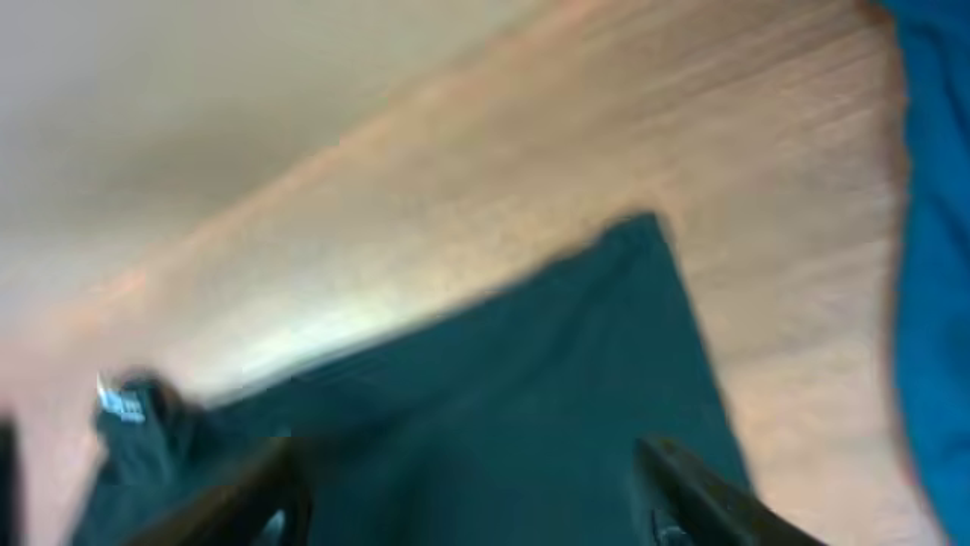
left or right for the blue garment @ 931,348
right

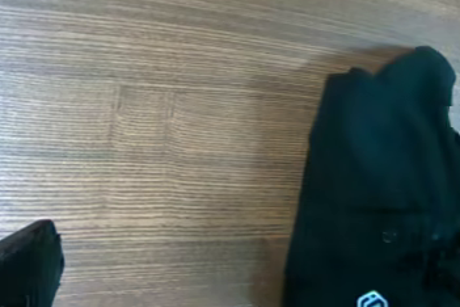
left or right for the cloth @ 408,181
right

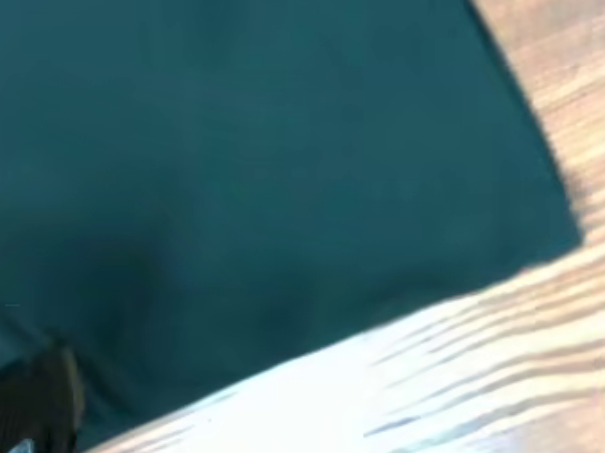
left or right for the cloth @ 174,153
left

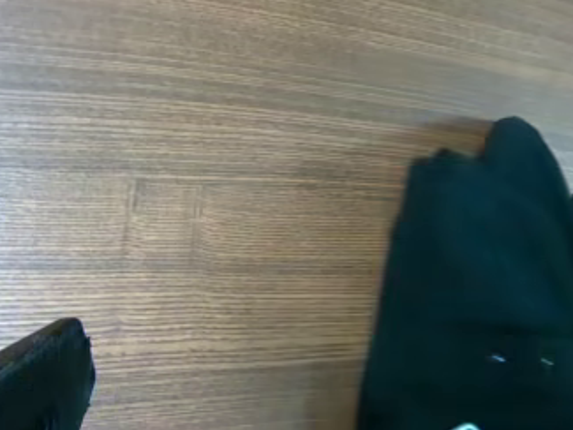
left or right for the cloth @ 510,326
right

